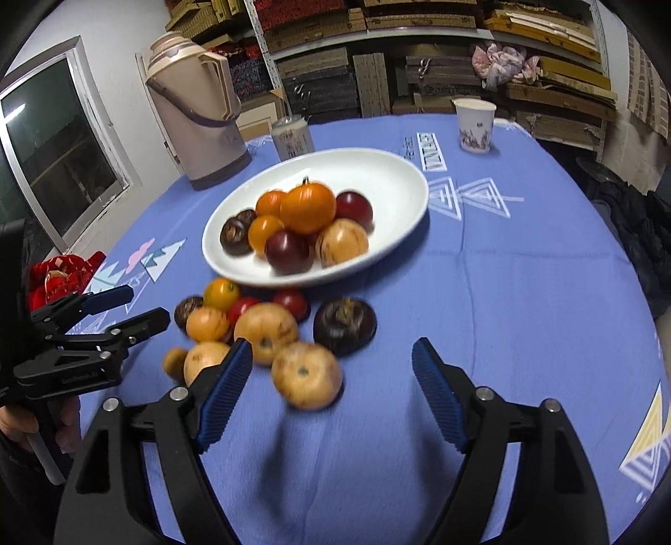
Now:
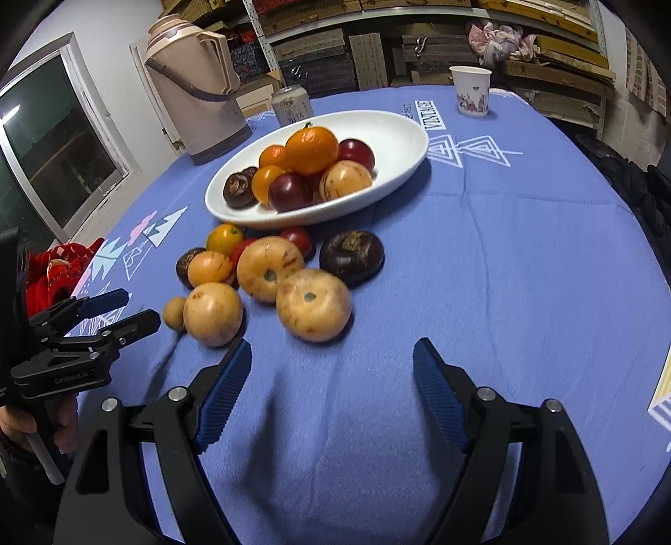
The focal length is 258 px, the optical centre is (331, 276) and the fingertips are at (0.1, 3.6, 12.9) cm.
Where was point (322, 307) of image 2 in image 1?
[314, 383]
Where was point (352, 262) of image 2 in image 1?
[344, 336]
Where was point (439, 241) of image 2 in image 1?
[432, 309]
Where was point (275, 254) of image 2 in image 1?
[271, 325]
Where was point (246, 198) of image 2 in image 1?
[243, 246]
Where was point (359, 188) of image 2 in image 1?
[355, 255]
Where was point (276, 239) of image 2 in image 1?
[271, 307]
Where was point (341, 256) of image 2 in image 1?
[334, 328]
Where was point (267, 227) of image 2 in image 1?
[263, 286]
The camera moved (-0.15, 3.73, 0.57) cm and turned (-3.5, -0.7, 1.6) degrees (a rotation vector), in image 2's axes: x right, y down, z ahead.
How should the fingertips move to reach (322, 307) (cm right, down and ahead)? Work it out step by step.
Same point in image 1: (314, 383)
Lens distortion: too large to triangulate
Depth ≈ 13.9 cm
Right of the camera = (x − centre x) × depth / focal length = (322 − 331) × 13.9 / 258 = -0.5 cm
Down from the camera = (y − centre y) × depth / focal length = (307 − 276) × 13.9 / 258 = 1.7 cm
From the fingertips = (right, down, depth) − fingertips = (-0.5, 1.7, 13.9) − (0.1, 3.6, 12.9) = (-0.6, -1.9, 1.0) cm
Would the fingertips close on that exact spot? maybe
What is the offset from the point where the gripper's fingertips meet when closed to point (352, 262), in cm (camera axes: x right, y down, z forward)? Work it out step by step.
Same point in image 1: (344, 336)
Lens distortion: small
Without the rotation = (344, 336) rotated by (3.5, 0.7, -1.6) degrees = (348, 319)
Parallax in y = 319 − 262 = 57 px
Pixels from centre = 319 − 276 = 43 px
Depth = (focal length × move down − pixels from centre × move ahead) / parallax = (258 × 3.73 − 43 × 0.57) / 57 = (962.34 − 24.51) / 57 = 937.83 / 57 = 16.5 cm
Right of the camera = (x − centre x) × depth / focal length = (352 − 331) × 16.5 / 258 = 1.3 cm
Down from the camera = (y − centre y) × depth / focal length = (262 − 276) × 16.5 / 258 = -0.9 cm
From the fingertips = (right, down, depth) − fingertips = (1.3, -0.9, 16.5) − (0.1, 3.6, 12.9) = (1.2, -4.5, 3.6) cm
Would the fingertips close on that exact spot? no
